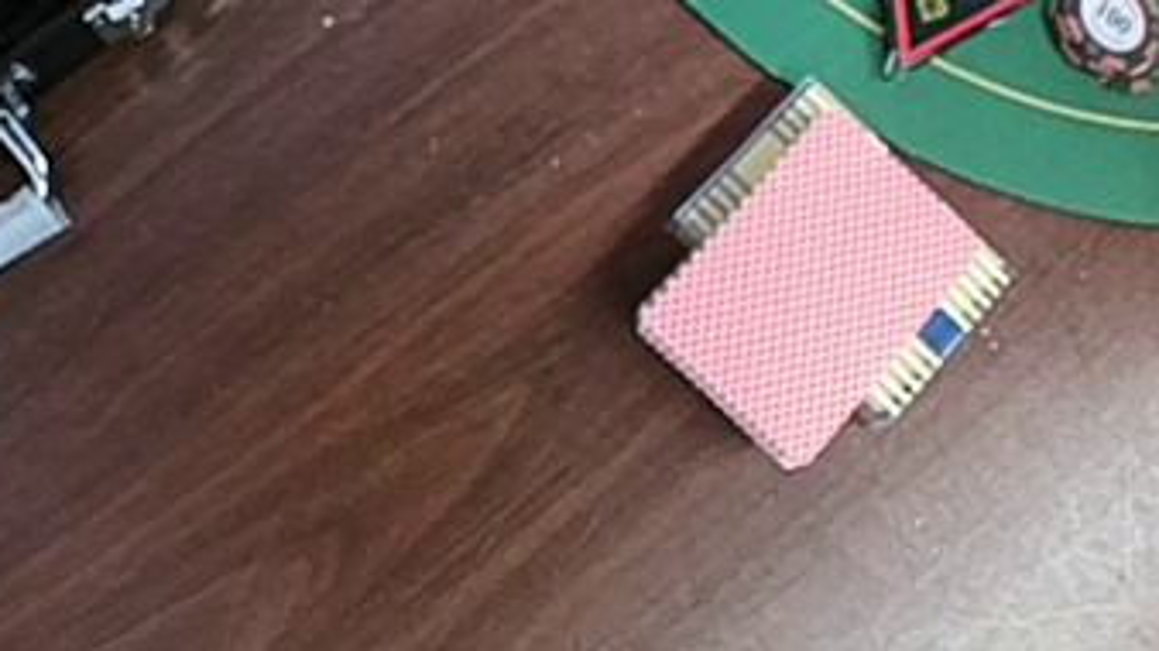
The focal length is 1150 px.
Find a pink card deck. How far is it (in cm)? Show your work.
Position in the image: (821, 292)
Edge pixels: (703, 187), (920, 386)
Size in pixels = √((920 − 703)² + (386 − 187)²) = 294 px
Physical size ≈ 9.0 cm
Distance from the camera = focal length × physical size / size in pixels = 1150 × 9.0 / 294 = 35.2 cm
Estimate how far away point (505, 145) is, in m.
0.37
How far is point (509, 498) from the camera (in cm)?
34.9
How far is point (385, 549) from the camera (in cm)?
34.7
